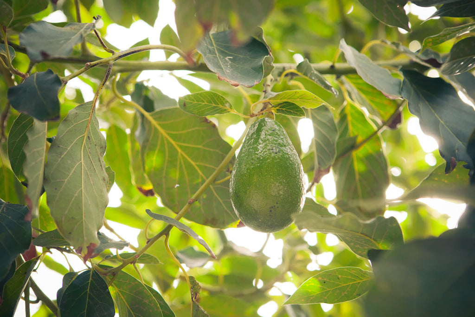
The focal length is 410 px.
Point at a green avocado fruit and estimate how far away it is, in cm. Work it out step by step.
Location: (267, 178)
Edges: (267, 118), (267, 232)
Span in the image = 232 - 118 = 114 px
Real span ≈ 11.2 cm
Depth = focal length × real span / span in the image = 410 × 11.2 / 114 = 40.3 cm
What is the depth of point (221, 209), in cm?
51.3
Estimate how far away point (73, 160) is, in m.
0.400
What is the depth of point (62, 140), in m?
0.404
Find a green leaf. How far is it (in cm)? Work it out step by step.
Location: (78, 177)
Edges: (79, 105), (82, 253)
Span in the image = √((82 - 79)² + (253 - 105)²) = 148 px
Real span ≈ 14.1 cm
Depth = focal length × real span / span in the image = 410 × 14.1 / 148 = 39.1 cm
